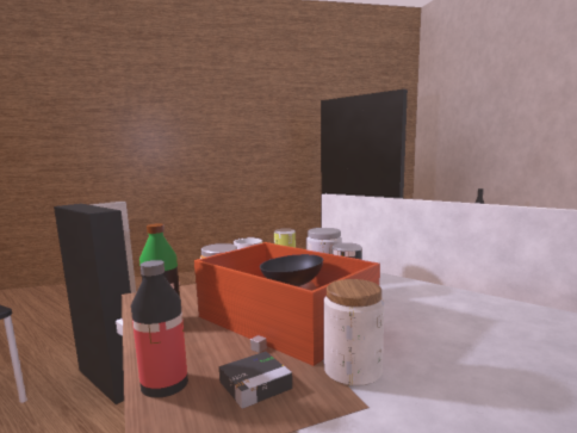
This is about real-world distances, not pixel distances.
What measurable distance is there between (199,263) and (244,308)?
0.142 meters

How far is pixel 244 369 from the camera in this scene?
0.544 metres

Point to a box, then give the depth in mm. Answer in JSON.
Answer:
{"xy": [255, 378], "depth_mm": 520}

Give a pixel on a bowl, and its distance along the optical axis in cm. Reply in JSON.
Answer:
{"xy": [292, 265], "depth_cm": 80.3}

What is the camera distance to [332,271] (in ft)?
2.608

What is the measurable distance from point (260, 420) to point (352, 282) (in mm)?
228

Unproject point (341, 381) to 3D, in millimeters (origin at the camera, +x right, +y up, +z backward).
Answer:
(74, -231, -540)

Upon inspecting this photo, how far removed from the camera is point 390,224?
3.645 feet

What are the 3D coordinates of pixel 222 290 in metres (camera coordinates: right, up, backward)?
(-0.124, -0.139, -0.727)

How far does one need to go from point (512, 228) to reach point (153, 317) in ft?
2.618

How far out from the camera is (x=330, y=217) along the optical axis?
1.252m

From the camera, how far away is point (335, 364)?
543 millimetres

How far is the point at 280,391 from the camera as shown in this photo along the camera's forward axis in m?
0.527

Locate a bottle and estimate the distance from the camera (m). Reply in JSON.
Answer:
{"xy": [159, 334], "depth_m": 0.511}

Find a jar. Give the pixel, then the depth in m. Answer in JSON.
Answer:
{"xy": [353, 332], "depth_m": 0.523}

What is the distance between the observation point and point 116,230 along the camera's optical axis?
1711mm

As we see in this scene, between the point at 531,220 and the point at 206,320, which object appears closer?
the point at 206,320

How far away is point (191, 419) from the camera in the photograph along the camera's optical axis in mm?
479

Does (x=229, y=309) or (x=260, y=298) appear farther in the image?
(x=229, y=309)

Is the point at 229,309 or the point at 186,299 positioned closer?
the point at 229,309

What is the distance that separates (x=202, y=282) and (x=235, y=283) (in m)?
0.104
